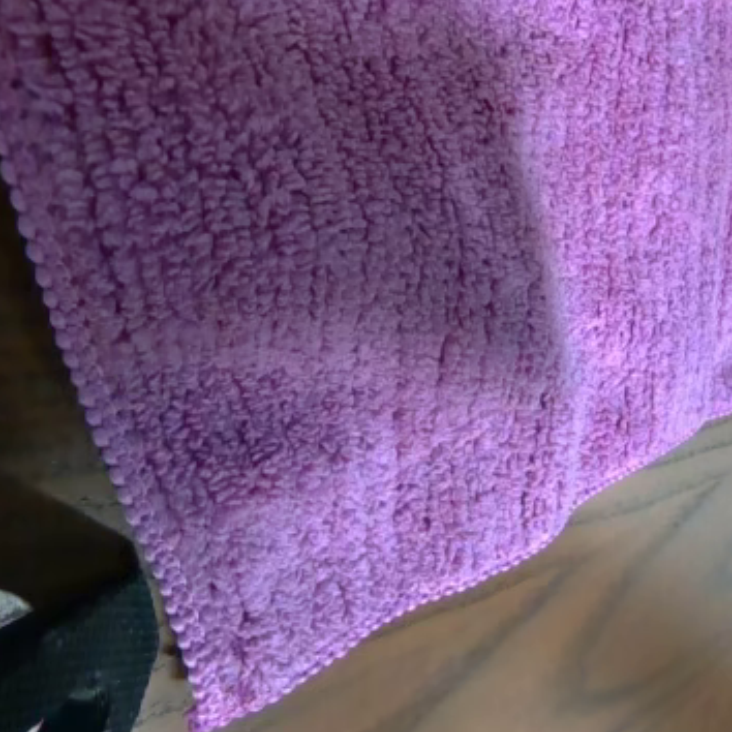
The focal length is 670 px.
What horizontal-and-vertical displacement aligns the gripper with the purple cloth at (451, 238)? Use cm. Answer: Right: 0.1 cm / up: 4.3 cm
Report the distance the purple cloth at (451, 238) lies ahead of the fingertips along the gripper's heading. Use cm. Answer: 3.8 cm
